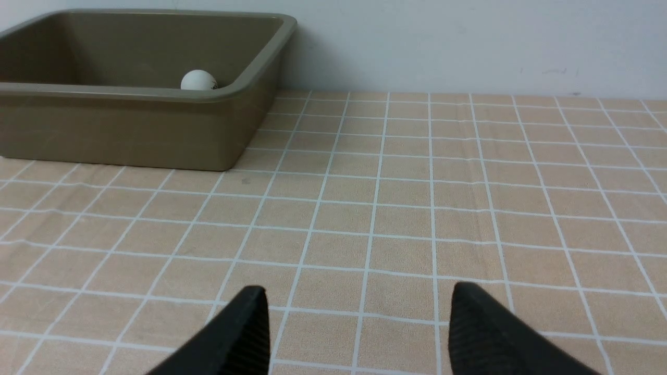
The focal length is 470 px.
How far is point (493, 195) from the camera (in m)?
0.41
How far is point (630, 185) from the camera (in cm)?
41.3
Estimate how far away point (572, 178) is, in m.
0.42
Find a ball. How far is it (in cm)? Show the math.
Pixel: (198, 79)
Edges: (182, 79), (215, 79)
Size in the image = 215 − 182 = 33 px
Physical size ≈ 3.7 cm
Distance from the camera = focal length × physical size / size in the image = 470 × 3.7 / 33 = 52.7 cm
